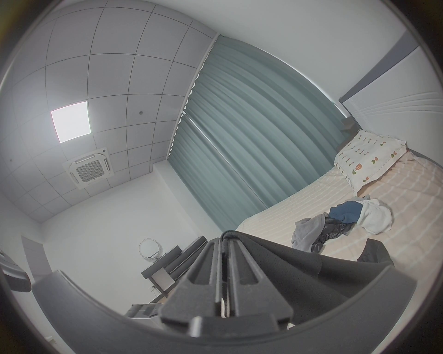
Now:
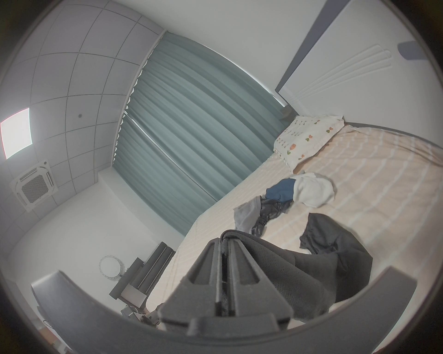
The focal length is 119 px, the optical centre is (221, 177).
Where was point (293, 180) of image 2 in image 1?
[360, 205]
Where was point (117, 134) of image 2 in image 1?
[175, 132]
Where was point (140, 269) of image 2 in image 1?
[177, 256]
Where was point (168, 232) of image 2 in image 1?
[211, 228]
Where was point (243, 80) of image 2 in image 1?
[304, 86]
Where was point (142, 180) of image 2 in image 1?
[194, 176]
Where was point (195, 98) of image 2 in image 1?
[254, 102]
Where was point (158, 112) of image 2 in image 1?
[216, 114]
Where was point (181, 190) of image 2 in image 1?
[231, 190]
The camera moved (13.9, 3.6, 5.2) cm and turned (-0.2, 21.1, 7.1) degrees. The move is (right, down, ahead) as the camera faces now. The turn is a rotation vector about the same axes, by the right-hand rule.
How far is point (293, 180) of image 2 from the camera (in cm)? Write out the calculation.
Same point in image 1: (360, 205)
Lens distortion: too large to triangulate
Depth ≈ 42.5 cm
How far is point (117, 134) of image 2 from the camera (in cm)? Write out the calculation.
Same point in image 1: (175, 132)
Lens distortion: too large to triangulate
Depth ≈ 207.6 cm
